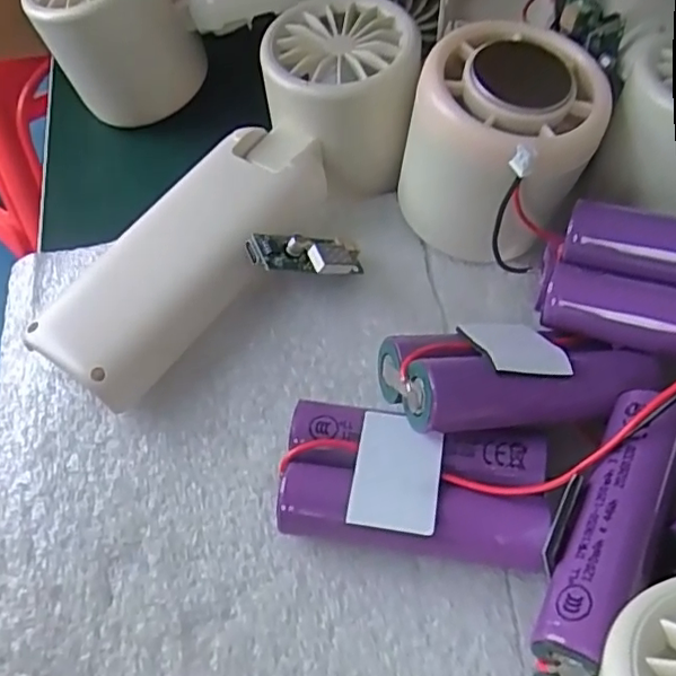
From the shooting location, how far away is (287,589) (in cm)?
16.8

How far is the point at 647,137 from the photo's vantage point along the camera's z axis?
20.4cm

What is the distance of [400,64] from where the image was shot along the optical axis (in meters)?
0.23

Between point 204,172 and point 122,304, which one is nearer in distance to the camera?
point 122,304

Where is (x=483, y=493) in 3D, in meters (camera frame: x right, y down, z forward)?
(0.035, 0.037, 0.163)

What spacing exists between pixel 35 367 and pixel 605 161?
19.1cm

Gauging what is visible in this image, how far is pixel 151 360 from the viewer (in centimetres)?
19.8

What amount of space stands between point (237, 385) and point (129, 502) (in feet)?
0.15

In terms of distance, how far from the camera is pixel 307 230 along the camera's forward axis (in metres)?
0.21

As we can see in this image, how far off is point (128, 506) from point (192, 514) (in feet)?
0.06

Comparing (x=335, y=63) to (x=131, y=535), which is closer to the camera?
(x=131, y=535)

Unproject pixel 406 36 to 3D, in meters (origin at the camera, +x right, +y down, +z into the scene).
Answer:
(0.023, -0.101, 0.228)

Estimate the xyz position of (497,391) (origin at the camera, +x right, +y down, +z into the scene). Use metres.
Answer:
(0.038, 0.013, 0.164)

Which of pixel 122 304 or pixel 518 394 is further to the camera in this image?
pixel 122 304

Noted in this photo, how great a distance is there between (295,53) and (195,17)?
0.07m

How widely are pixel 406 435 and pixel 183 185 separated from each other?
115mm

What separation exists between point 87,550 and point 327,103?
152 millimetres

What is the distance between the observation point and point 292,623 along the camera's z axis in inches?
6.42

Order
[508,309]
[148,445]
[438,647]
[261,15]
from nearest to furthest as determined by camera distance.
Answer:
[438,647]
[148,445]
[508,309]
[261,15]

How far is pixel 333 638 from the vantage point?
0.530 feet

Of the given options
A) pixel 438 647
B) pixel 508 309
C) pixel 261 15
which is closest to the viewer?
pixel 438 647

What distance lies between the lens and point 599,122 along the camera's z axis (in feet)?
0.65

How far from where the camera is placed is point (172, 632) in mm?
161
